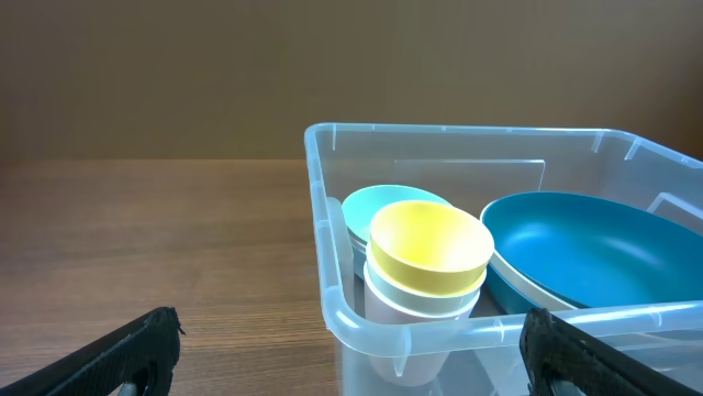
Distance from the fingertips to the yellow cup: 15 cm.
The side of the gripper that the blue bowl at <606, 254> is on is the right.
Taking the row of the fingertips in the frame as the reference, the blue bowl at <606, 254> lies above it.
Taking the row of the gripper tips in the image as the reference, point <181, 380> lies below it.
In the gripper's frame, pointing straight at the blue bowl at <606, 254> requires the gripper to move down.
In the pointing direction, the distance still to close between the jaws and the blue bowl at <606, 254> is 23 cm.
